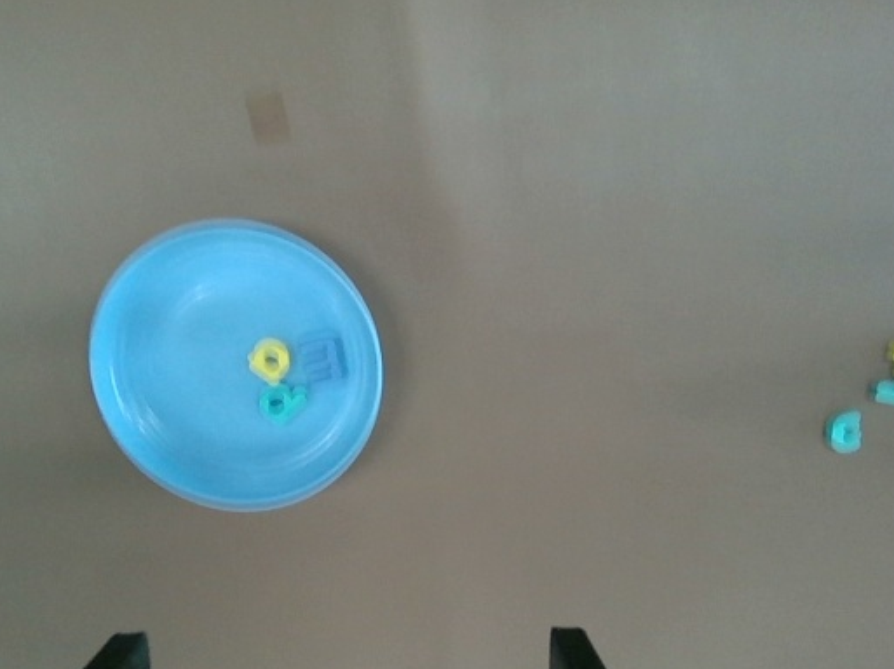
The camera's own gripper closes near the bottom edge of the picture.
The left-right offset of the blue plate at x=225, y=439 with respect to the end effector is 11.3 cm left.
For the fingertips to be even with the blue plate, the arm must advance 32.4 cm.
